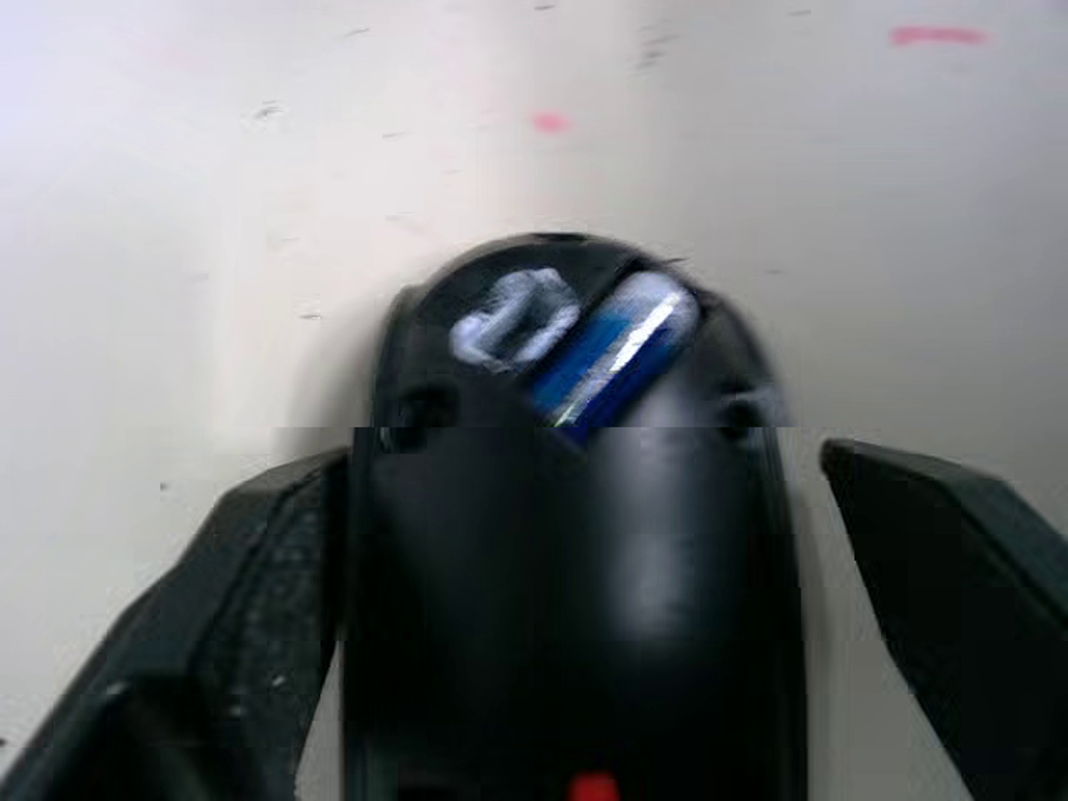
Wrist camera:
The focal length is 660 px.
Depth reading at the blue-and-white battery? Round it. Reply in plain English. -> 0.09 meters.
